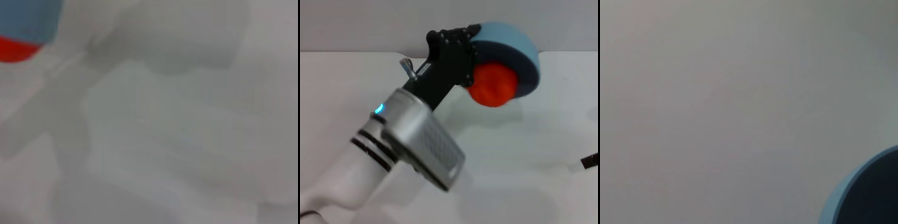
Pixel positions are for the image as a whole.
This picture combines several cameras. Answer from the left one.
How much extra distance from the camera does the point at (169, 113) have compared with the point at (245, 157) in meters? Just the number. 0.043
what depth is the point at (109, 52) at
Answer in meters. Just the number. 0.360
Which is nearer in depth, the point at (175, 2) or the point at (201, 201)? point at (201, 201)
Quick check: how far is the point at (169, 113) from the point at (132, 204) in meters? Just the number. 0.098
